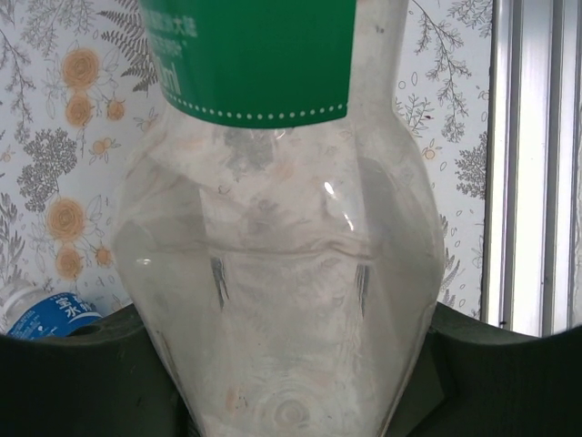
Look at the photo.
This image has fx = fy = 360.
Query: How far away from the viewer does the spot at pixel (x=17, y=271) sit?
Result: approx. 351 mm
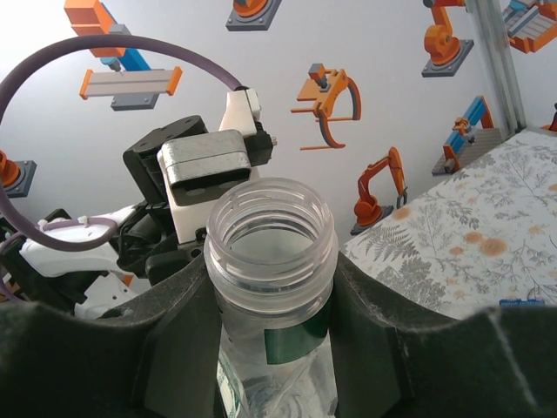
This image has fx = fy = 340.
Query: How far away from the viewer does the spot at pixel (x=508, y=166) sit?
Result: approx. 692 mm
